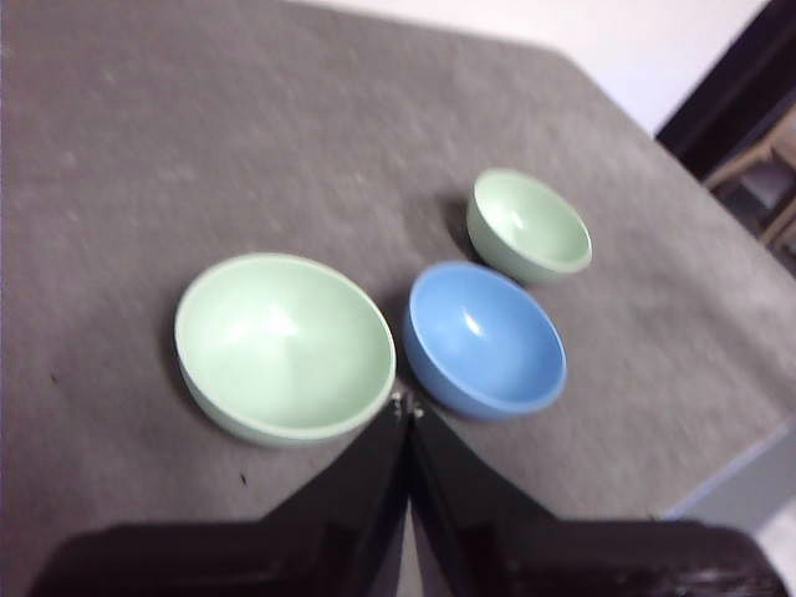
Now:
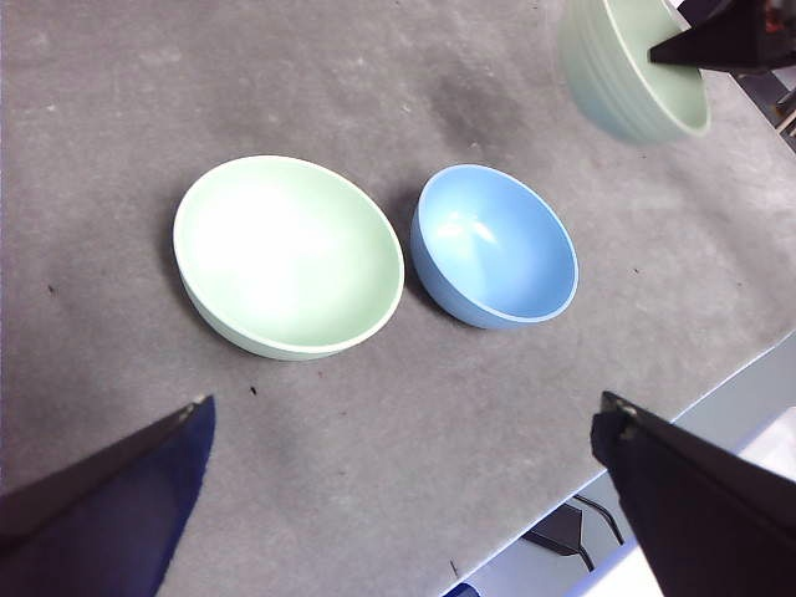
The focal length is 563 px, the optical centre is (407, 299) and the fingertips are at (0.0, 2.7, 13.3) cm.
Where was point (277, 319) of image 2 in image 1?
[272, 404]
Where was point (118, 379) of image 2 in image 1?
[110, 467]
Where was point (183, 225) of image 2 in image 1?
[185, 318]
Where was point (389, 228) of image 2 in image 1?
[381, 319]
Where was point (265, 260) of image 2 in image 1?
[262, 351]
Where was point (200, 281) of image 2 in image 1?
[199, 369]
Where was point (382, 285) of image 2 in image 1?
[374, 372]
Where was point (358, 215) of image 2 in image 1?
[353, 308]
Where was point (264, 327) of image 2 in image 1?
[258, 413]
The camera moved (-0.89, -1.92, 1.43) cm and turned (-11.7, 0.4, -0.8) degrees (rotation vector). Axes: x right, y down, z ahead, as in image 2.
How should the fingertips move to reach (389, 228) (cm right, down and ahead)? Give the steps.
Match in image 1: (381, 319)
Lens distortion: small
Corrected for the turn = (381, 319) rotated by (11.7, -0.4, 0.8) degrees = (377, 203)
Parallax in y = 203 - 228 = -25 px
Pixels from centre = 203 - 299 = -96 px
Depth = (focal length * move down - pixels from centre * move ahead) / parallax = (563 * (-1.92) - (-96) * 1.43) / (-25) = (-1080.96 - (-137.28)) / (-25) = -943.68 / (-25) = 37.7 cm
Right of the camera = (x - centre x) * depth / focal length = (389 - 407) * 37.7 / 563 = -1.2 cm
Down from the camera = (y - centre y) * depth / focal length = (228 - 299) * 37.7 / 563 = -4.8 cm
From the fingertips = (right, down, depth) - fingertips = (-1.2, -4.8, 37.7) - (0.0, 2.7, 13.3) = (-1.2, -7.5, 24.4) cm
If I closed now, would that point be between the fingertips? no
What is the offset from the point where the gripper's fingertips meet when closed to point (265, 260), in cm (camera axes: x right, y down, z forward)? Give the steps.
Match in image 1: (262, 351)
Lens distortion: small
Corrected for the turn = (262, 351) rotated by (11.7, -0.4, 0.8) degrees = (258, 234)
Parallax in y = 234 - 260 = -26 px
Pixels from centre = 234 - 299 = -65 px
Depth = (focal length * move down - pixels from centre * move ahead) / parallax = (563 * (-1.92) - (-65) * 1.43) / (-26) = (-1080.96 - (-92.95)) / (-26) = -988.01 / (-26) = 38.0 cm
Right of the camera = (x - centre x) * depth / focal length = (265 - 407) * 38.0 / 563 = -9.6 cm
Down from the camera = (y - centre y) * depth / focal length = (260 - 299) * 38.0 / 563 = -2.6 cm
From the fingertips = (right, down, depth) - fingertips = (-9.6, -2.6, 38.0) - (0.0, 2.7, 13.3) = (-9.6, -5.3, 24.7) cm
If I closed now, would that point be between the fingertips? no
